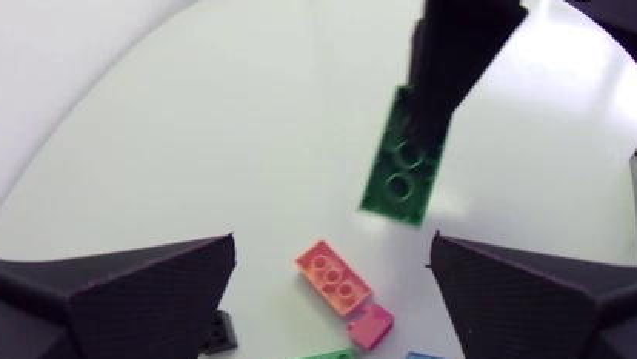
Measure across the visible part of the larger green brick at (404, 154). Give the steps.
Actual size ≈ 4.1 cm
Edge pixels: (378, 146), (437, 165)
Apparent size = √((437 - 378)² + (165 - 146)²) = 62 px
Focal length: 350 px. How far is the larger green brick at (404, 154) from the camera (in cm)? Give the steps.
Distance = focal length · actual size / apparent size = 350 · 4.1 / 62 = 23.1 cm
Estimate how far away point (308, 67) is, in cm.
47.9
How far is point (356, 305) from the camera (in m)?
0.248
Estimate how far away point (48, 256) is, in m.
0.330
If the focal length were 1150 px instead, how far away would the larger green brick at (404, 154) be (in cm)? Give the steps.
Distance = focal length · actual size / apparent size = 1150 · 4.1 / 62 = 76.0 cm
